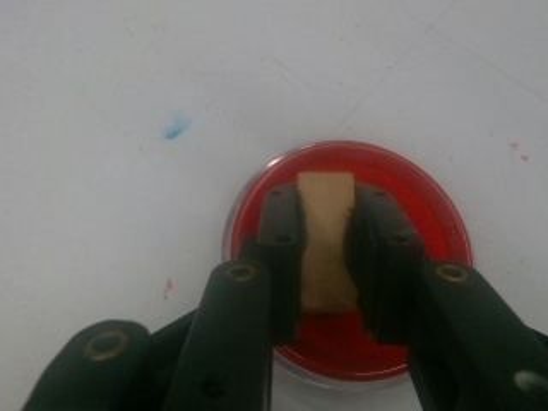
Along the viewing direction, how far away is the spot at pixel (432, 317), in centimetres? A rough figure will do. 6
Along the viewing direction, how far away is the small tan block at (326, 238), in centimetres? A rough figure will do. 10
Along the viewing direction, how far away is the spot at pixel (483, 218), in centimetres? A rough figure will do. 14
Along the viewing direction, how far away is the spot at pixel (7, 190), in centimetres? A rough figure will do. 13
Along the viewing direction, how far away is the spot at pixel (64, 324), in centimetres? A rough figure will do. 12
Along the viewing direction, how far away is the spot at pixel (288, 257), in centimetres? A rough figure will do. 8
